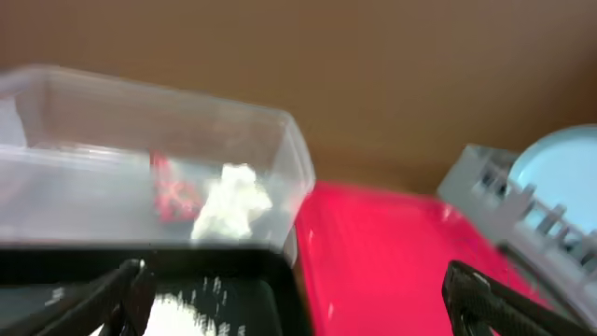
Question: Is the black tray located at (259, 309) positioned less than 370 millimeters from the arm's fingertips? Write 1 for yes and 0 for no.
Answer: 1

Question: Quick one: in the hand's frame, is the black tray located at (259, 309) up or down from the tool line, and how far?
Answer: 160 millimeters down

